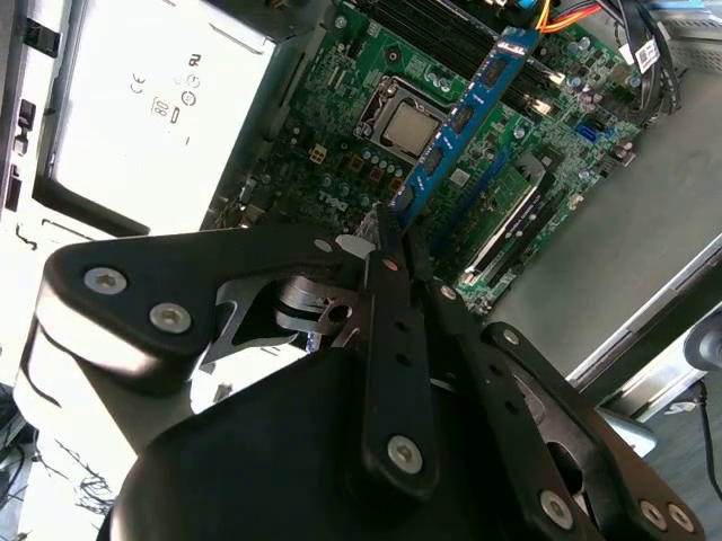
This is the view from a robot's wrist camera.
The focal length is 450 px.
Straight-line distance, the spot at (371, 106) to the ram located at (463, 117)?
(1) 114 millimeters (2) 193 millimeters
Answer:
(2) 193 millimeters
Camera-to-ram located at (463, 117) range?
(1) 157 millimeters (2) 241 millimeters (3) 370 millimeters
Answer:
(1) 157 millimeters
Compute the norm of the vector from the spot at (311, 167) to the spot at (160, 58).
(1) 176 millimeters (2) 104 millimeters (3) 296 millimeters
Answer:
(1) 176 millimeters
What distance separates the CPU socket located at (408, 125) from the camera?
(1) 340 millimeters (2) 996 millimeters (3) 582 millimeters
Answer:
(1) 340 millimeters
how far away is the spot at (627, 375) from the camera in this shot
(1) 137 millimeters (2) 260 millimeters (3) 72 millimeters (4) 493 millimeters
Answer:
(2) 260 millimeters
depth check: the spot at (571, 500) vs the spot at (371, 106), which is farther
(1) the spot at (371, 106) (2) the spot at (571, 500)
Answer:
(1) the spot at (371, 106)
From the camera, how far is the spot at (311, 167)?
(1) 363 millimeters (2) 958 millimeters (3) 224 millimeters (4) 590 millimeters
Answer:
(1) 363 millimeters
In this picture, how far from the camera is the spot at (396, 149)?
(1) 503 millimeters (2) 350 millimeters (3) 723 millimeters
Answer:
(2) 350 millimeters
